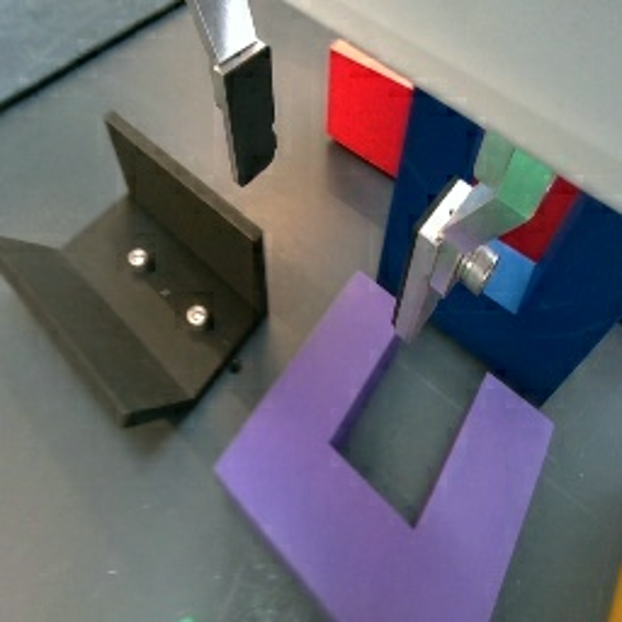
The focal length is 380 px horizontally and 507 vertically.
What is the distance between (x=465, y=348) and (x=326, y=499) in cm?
10.9

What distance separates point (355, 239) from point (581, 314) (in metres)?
0.12

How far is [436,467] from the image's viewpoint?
17.7 cm

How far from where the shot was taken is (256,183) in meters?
0.27

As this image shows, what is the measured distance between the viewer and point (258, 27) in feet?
1.21

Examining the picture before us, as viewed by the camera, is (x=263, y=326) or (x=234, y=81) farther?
(x=263, y=326)

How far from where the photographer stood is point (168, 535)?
0.16 metres

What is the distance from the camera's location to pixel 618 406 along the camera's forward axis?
0.19 meters

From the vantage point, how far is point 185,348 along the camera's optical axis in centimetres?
19.8

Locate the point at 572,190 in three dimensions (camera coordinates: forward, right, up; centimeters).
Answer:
(19.6, 14.0, 4.7)

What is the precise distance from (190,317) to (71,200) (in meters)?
0.13

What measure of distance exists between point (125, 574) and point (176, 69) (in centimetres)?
30.4

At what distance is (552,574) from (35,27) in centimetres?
44.5

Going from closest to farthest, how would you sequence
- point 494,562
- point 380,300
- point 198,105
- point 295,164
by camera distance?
point 494,562
point 380,300
point 295,164
point 198,105

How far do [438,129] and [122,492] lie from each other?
0.18m

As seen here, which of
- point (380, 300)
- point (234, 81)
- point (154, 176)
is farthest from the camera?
point (154, 176)

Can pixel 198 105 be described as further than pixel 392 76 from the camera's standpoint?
Yes

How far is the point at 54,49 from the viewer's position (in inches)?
12.54

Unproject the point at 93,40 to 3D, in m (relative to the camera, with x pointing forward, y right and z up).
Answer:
(0.335, -0.188, 0.181)

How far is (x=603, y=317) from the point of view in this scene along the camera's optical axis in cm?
14.8

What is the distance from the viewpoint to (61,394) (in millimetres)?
193

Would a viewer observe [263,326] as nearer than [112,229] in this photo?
Yes

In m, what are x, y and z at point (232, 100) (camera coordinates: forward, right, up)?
(0.160, -0.030, 0.067)
